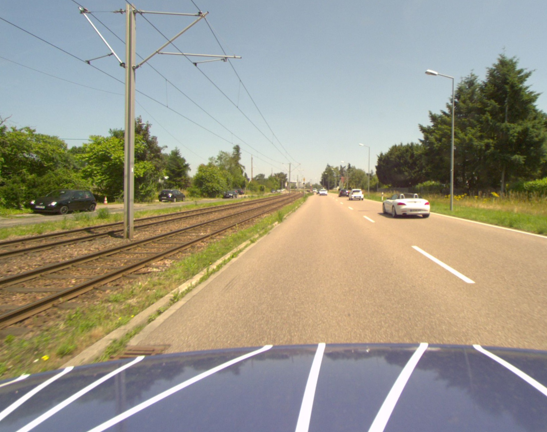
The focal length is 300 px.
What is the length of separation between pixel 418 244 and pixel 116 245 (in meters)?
9.02

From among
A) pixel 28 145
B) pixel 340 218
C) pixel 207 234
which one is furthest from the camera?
pixel 28 145

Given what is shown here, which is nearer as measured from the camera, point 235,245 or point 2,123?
point 235,245

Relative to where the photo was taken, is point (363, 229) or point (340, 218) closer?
point (363, 229)

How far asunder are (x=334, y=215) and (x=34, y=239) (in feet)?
41.4

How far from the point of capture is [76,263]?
8011mm

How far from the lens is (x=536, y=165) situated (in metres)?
22.7

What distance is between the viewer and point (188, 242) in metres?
10.5

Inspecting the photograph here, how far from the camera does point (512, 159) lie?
24.2m

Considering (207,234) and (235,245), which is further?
(207,234)

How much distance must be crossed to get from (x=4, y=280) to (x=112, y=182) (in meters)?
25.8

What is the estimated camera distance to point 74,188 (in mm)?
23272

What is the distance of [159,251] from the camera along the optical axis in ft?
30.5

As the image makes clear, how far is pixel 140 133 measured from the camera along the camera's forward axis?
106ft

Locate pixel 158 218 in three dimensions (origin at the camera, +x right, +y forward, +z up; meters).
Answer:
(-5.84, 17.29, -0.04)

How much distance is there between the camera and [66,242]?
1112cm

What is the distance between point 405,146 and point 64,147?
50.3m

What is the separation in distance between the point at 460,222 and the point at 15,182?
80.0ft

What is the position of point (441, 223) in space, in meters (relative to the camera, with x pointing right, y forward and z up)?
(7.18, 11.90, -0.36)

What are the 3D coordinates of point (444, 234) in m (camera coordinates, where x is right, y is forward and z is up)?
(5.78, 9.42, -0.63)

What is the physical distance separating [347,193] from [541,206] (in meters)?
39.5

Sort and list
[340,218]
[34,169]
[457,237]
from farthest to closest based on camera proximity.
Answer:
[34,169] > [340,218] > [457,237]

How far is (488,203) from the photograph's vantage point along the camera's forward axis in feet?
62.1
